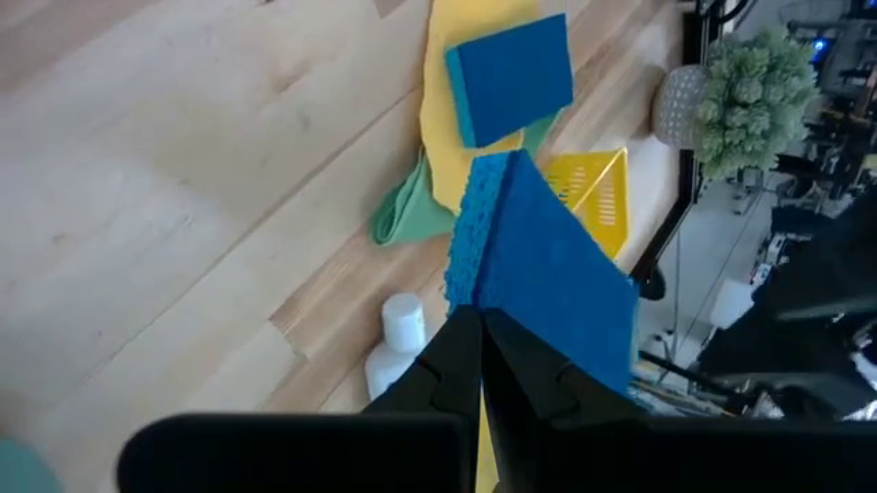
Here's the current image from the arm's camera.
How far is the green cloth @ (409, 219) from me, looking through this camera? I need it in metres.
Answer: about 0.267 metres
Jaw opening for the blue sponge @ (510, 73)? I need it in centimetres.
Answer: about 6.1 centimetres
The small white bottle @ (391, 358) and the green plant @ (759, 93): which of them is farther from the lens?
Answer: the green plant
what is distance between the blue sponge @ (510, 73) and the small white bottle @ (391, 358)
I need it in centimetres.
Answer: about 19.9 centimetres
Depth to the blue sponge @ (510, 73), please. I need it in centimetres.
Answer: about 28.9 centimetres
